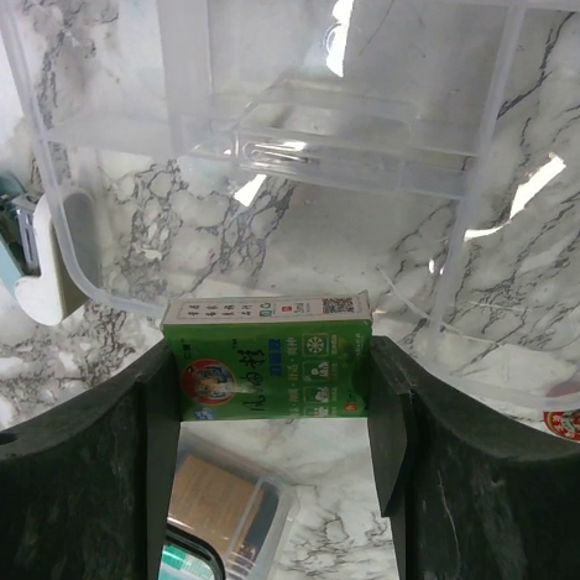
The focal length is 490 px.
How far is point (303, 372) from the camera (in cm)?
13.0
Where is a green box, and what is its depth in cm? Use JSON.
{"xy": [256, 358], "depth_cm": 12.8}
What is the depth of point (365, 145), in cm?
15.9
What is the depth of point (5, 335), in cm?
28.5
